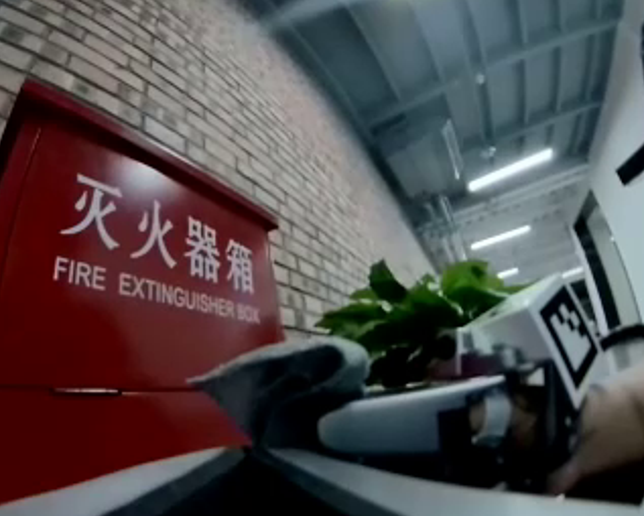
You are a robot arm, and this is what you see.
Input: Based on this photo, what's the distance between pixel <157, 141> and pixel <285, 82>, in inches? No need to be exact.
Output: roughly 50 in
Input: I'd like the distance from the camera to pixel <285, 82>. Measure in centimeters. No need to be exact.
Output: roughly 161 cm
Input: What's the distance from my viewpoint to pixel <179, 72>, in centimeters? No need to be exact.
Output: roughly 75 cm
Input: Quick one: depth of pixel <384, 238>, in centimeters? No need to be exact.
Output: roughly 239 cm
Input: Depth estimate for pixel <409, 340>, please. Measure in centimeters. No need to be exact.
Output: roughly 58 cm
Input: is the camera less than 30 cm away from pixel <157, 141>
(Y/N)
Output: N
